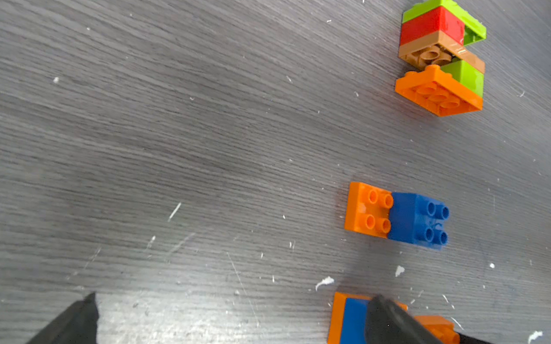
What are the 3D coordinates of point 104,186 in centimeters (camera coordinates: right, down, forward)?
(-8.1, 0.6, 12.7)

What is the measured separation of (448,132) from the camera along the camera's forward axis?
294 mm

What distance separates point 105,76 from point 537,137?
1.561 feet

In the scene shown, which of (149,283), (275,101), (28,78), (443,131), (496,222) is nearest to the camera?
(28,78)

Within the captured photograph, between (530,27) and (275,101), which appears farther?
(530,27)

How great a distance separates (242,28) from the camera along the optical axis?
0.172 m

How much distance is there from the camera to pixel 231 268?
16.5 centimetres

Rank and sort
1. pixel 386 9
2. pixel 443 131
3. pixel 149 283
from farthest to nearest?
pixel 443 131 > pixel 386 9 > pixel 149 283

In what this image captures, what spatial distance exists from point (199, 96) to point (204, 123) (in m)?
0.014

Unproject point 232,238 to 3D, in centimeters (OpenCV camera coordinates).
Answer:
(-2.6, 3.5, 16.5)

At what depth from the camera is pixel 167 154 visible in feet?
0.473

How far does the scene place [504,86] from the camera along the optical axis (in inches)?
14.18

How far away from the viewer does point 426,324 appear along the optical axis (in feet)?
0.679

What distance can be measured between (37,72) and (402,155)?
0.252 metres

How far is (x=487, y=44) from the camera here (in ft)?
1.130

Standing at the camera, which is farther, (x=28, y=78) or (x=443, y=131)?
(x=443, y=131)

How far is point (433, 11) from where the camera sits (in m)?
0.239

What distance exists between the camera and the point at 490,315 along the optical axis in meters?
0.323

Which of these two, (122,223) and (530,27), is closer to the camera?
(122,223)

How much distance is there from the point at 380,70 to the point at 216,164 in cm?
15.8

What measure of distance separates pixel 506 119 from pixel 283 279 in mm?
319

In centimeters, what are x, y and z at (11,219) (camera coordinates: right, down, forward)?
(-11.0, 1.9, 10.6)

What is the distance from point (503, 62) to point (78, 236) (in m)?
0.438
